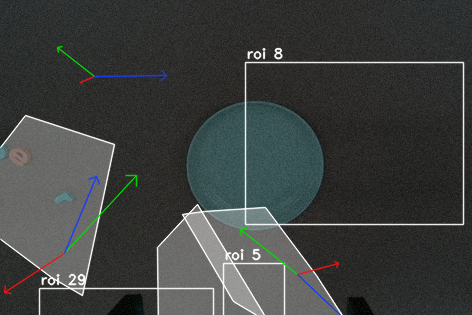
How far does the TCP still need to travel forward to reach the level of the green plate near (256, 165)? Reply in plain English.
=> Measured along the approach axis, the fingertips are short of the green plate near (256, 165) by 365 millimetres.
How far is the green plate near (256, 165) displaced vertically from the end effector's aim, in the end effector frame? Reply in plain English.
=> The up/down offset of the green plate near (256, 165) from the tool axis, in the gripper's frame, is 38 millimetres up.
